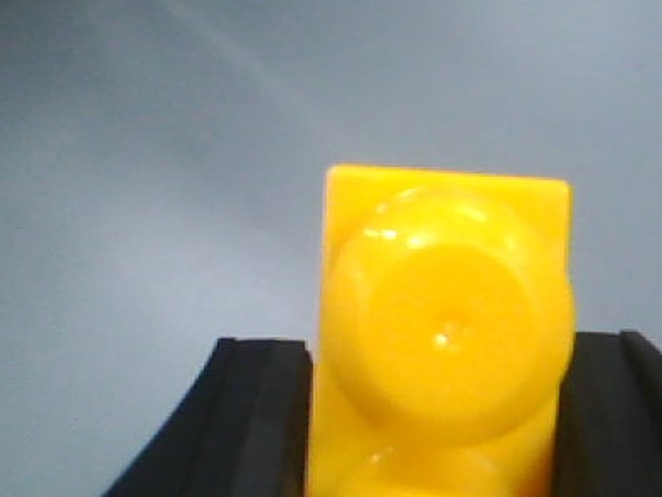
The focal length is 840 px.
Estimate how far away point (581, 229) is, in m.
1.227
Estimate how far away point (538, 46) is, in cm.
136.5
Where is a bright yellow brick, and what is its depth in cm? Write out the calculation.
Position in the image: (445, 319)
Endpoints: (311, 384), (558, 401)
Span in the image = sqrt((558 - 311)^2 + (401 - 384)^2) = 248 px
True span ≈ 3.2 cm
Distance = focal length * true span / span in the image = 840 * 3.2 / 248 = 10.8 cm
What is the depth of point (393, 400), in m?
0.100
